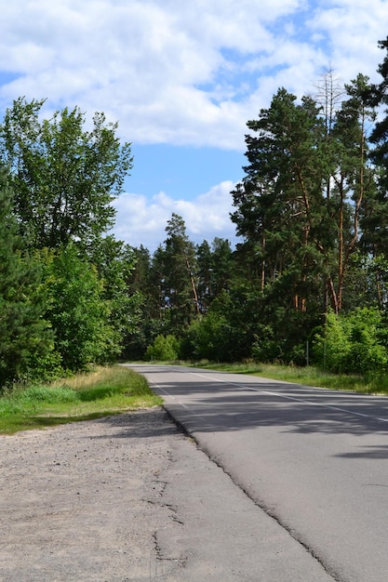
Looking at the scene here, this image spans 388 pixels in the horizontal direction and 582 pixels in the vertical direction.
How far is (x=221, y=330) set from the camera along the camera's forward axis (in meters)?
66.7

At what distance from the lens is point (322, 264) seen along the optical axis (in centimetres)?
4553

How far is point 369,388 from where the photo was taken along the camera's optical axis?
2625 centimetres

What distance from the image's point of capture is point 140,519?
6.79 meters

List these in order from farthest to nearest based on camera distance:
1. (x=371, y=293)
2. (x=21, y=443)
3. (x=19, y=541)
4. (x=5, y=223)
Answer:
(x=371, y=293), (x=5, y=223), (x=21, y=443), (x=19, y=541)

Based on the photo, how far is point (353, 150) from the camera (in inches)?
1863

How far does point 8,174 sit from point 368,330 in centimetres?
2239

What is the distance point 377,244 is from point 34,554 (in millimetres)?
33820

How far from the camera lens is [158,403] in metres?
20.9

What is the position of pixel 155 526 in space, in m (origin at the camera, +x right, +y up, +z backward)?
(-0.36, -2.24, -6.43)

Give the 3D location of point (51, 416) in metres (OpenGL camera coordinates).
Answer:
(-4.24, -3.73, -20.16)

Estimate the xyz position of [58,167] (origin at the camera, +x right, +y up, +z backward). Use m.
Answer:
(-8.87, 8.05, -44.22)

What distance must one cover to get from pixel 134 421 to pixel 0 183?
72.2 feet

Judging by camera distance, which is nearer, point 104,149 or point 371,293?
point 104,149

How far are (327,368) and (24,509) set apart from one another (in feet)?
106

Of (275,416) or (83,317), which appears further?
(83,317)

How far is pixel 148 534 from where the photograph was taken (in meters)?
6.17

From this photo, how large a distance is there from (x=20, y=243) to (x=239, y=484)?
24907 mm

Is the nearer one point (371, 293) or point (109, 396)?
point (109, 396)

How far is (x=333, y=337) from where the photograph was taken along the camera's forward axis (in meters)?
36.8

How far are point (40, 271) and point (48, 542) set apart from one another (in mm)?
25297

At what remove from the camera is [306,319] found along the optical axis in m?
49.6

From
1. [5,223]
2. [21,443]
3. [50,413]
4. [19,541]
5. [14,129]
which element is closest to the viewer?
[19,541]
